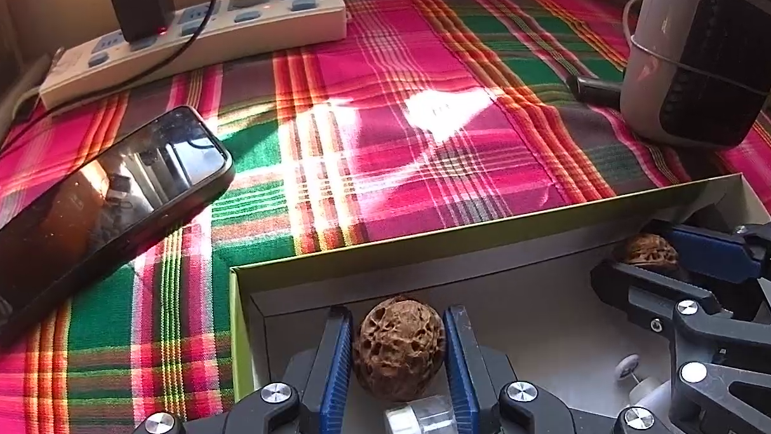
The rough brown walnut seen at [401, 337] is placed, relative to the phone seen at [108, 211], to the right in this shot.
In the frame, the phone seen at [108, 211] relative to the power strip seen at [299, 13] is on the left.
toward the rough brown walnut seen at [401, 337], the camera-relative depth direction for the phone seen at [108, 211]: closer
